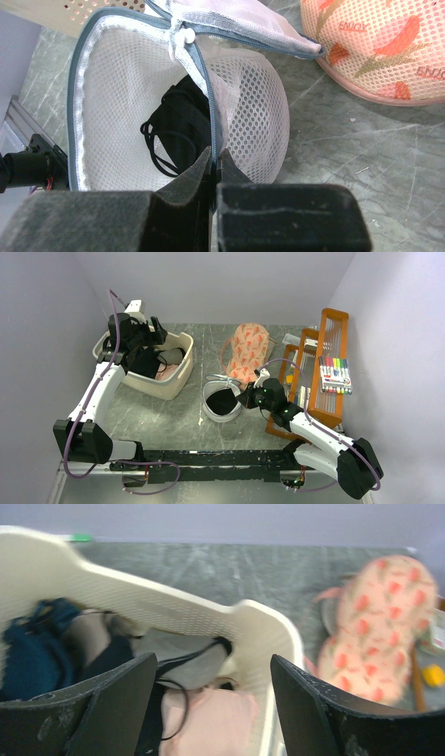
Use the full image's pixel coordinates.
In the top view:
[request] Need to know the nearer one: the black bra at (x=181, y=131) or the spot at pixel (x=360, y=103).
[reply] The spot at pixel (x=360, y=103) is in front.
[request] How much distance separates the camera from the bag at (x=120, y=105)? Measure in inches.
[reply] It's about 8.3 inches away.
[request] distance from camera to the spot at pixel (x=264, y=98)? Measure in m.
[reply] It's roughly 0.163 meters from the lens.
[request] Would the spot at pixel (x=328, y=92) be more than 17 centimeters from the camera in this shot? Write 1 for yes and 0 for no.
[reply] 1
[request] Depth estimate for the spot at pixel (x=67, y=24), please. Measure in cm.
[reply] 28.1 centimeters from the camera.
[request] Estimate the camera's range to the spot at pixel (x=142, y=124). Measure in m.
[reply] 0.233 meters or so.
